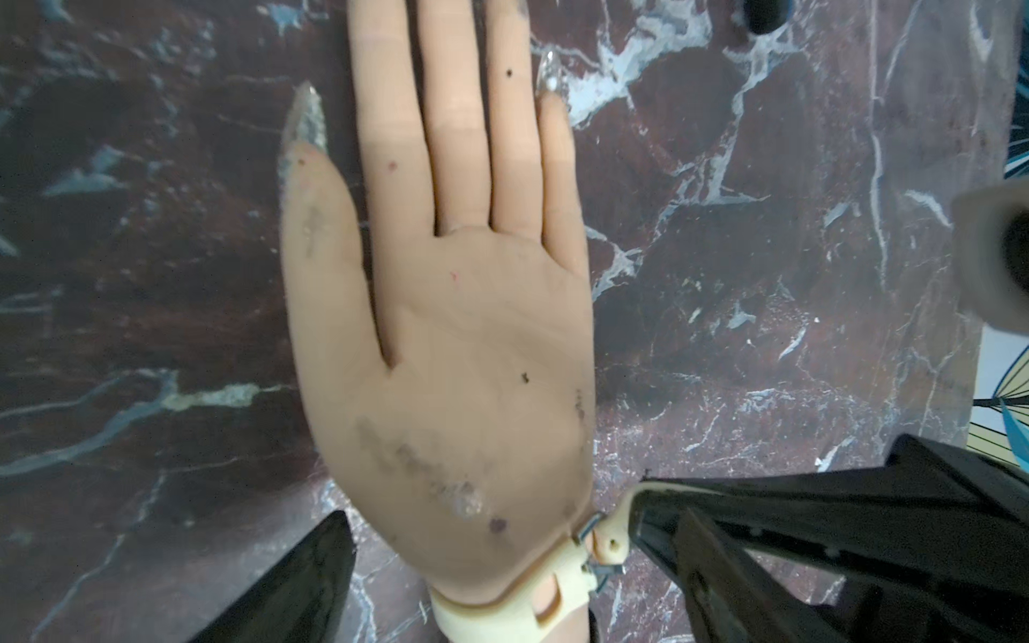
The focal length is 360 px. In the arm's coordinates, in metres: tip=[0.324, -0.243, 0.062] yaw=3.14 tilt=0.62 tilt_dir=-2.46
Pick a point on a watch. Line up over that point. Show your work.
Watch: pixel (501, 607)
Spot straight below the gripper: (513, 524)
Error right in the image ≈ -0.005 m
Error up in the image ≈ -0.018 m
Image right, in the arm's axes = (cos(yaw), sin(yaw)) = (cos(3.14), sin(3.14)) = (-1.000, 0.002)
Image up, in the arm's axes = (-sin(yaw), cos(yaw)) = (-0.002, -1.000)
Move = error right × image right + error up × image up = -0.005 × (-1.000, 0.002) + (-0.018) × (-0.002, -1.000) = (0.005, 0.018) m
New position = tip + move = (0.324, -0.243) + (0.005, 0.018) = (0.329, -0.225) m
Length of the move = √(0.005² + 0.018²) = 0.019 m
Lined up to begin with (within 0.02 m)? 0.019 < 0.02, so yes
